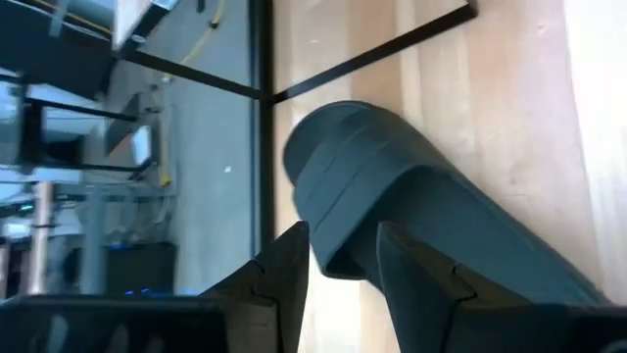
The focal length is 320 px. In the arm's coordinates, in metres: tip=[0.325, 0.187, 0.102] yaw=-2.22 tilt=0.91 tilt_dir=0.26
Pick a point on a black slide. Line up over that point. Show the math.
Black slide: at (421, 205)
Going straight down, the gripper lands at: (462, 232)
Gap right in the image ≈ -0.018 m
Gap up in the image ≈ 0.016 m
Image right, in the arm's axes = (cos(yaw), sin(yaw)) = (cos(-2.22), sin(-2.22)) = (-0.605, -0.797)
Image up, in the arm's axes = (-sin(yaw), cos(yaw)) = (0.797, -0.605)
Move = gap right * image right + gap up * image up = -0.018 * (-0.605, -0.797) + 0.016 * (0.797, -0.605) = (0.024, 0.005) m
Goal = tip + move = (0.325, 0.187) + (0.024, 0.005) = (0.349, 0.192) m
Length of the move = sqrt(0.024^2 + 0.005^2) = 0.025 m
Lined up before the move (within 0.02 m)? 0.025 >= 0.02, so no
